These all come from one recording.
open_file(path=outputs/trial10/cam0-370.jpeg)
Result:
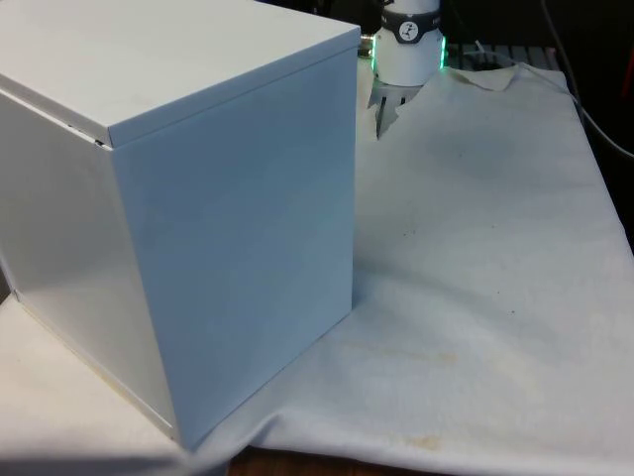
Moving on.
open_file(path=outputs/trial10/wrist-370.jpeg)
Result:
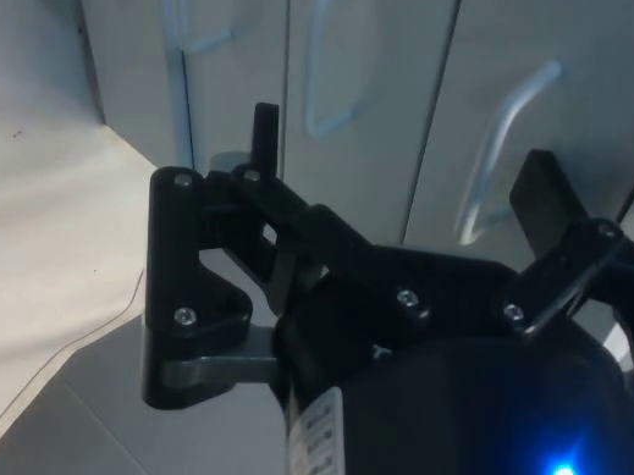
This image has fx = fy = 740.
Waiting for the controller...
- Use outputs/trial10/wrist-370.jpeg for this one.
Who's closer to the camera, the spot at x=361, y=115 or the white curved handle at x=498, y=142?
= white curved handle at x=498, y=142
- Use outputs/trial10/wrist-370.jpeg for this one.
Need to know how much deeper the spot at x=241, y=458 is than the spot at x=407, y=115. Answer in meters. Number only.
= 0.906
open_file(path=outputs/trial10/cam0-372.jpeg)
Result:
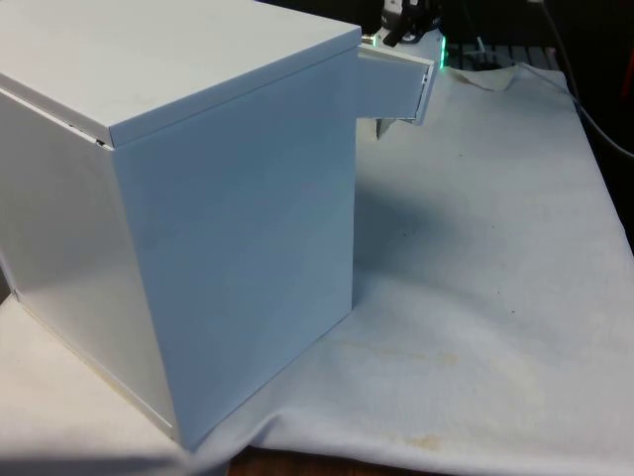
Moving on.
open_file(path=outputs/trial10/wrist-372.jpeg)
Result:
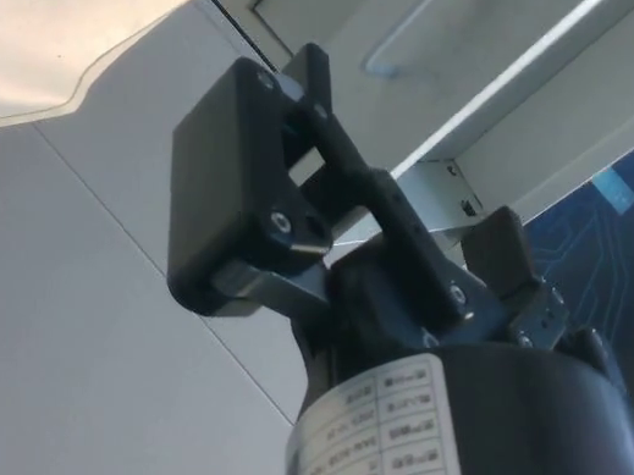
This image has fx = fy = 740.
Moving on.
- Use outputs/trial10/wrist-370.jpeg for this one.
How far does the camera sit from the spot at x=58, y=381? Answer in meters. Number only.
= 1.342
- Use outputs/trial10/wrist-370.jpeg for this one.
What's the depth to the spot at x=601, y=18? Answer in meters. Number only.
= 0.211
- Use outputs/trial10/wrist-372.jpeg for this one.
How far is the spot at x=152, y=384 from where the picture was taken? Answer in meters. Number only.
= 1.206
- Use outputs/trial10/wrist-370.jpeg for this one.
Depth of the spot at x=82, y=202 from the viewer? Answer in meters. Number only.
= 0.538
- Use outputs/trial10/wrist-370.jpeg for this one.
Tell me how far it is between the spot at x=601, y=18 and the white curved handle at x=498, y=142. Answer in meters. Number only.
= 0.043
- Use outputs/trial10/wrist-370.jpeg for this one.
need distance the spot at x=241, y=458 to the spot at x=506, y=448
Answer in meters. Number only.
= 1.137
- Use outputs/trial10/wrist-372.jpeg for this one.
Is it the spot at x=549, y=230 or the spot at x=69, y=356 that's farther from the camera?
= spot at x=549, y=230
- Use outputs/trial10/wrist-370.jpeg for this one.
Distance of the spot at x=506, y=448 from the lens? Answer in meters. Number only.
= 0.113
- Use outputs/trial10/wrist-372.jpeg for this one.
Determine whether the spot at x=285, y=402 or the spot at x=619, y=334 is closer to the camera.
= spot at x=285, y=402
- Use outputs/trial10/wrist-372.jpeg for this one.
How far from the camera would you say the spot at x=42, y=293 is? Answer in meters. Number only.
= 1.195
